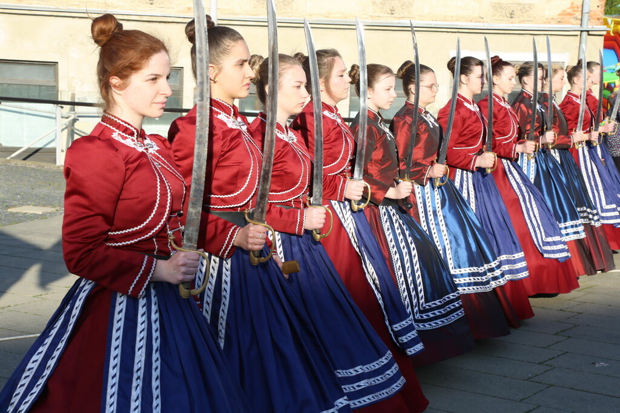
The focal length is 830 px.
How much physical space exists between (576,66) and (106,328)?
5998 mm

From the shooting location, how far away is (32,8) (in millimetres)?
13969

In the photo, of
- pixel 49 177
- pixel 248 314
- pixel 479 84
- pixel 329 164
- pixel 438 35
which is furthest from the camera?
pixel 438 35

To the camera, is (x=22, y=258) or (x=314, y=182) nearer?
(x=314, y=182)

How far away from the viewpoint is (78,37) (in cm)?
1411

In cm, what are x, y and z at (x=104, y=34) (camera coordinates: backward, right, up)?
(-231, -57, 48)

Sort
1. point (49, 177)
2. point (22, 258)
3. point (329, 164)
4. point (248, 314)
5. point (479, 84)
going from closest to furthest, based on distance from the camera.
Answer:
point (248, 314) → point (329, 164) → point (479, 84) → point (22, 258) → point (49, 177)

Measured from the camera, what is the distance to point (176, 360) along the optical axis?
214cm

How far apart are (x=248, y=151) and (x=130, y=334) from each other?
2.78 feet

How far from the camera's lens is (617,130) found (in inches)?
296

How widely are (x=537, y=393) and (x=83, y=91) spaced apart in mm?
11606

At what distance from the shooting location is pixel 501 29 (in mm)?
14328

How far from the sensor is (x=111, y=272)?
2131mm

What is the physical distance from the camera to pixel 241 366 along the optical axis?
2.57 metres

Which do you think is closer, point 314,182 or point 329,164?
point 314,182

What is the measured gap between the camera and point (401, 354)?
3.45 metres

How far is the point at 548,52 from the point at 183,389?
188 inches

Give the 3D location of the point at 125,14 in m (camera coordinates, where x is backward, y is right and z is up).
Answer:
(-14.08, -3.14, 3.27)

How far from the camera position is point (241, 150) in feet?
9.05

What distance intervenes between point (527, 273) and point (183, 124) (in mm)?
2917

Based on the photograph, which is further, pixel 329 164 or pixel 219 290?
pixel 329 164

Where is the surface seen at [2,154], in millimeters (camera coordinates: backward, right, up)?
(-12297, -4561, 773)

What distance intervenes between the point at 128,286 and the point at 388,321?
1.55 metres
